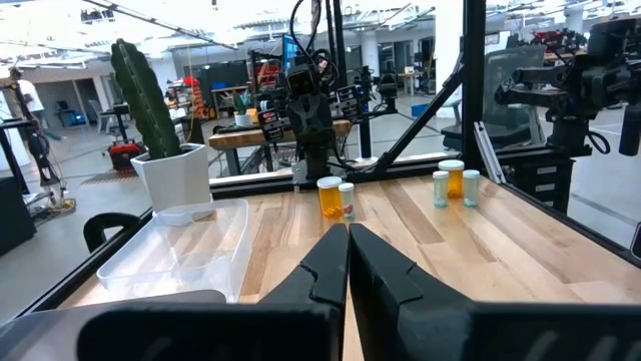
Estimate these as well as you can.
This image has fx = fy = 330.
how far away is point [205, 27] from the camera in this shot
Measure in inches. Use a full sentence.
Point [205, 27] is at a depth of 170 in.
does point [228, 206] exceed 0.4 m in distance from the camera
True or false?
true
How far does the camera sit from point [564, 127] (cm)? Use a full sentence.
The distance between the lens and point [564, 127] is 76 cm.
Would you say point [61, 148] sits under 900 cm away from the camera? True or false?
true
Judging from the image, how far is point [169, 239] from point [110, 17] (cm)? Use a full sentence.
The 3D distance between point [169, 239] and point [110, 17] comes to 484 cm.
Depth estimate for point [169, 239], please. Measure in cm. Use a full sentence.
Along the camera's viewing axis, point [169, 239] is 60 cm out.
